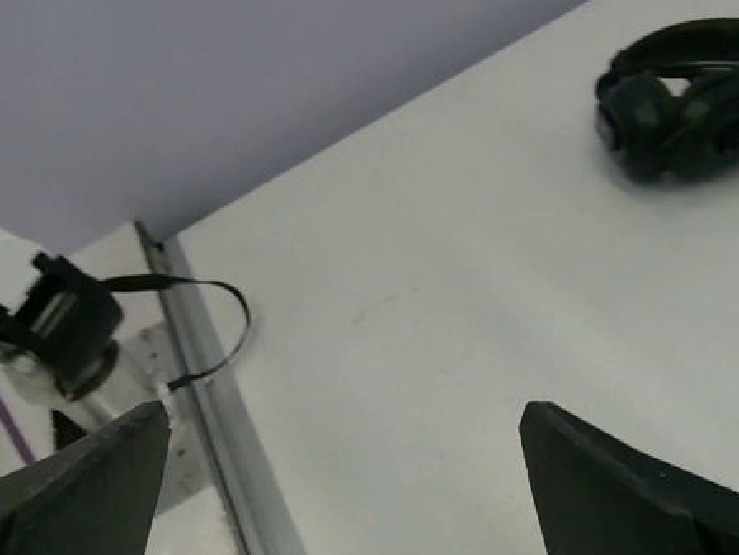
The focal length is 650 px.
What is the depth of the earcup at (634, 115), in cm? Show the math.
Actual size ≈ 7.5 cm
Opposite edges: (624, 166), (644, 74)
Size in the image = √((644 − 624)² + (166 − 74)²) = 94 px
Depth = focal length × actual size ÷ size in the image = 650 × 7.5 ÷ 94 = 51.9 cm
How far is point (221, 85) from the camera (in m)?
0.690
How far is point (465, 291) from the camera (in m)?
0.524
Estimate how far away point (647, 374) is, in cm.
42.6
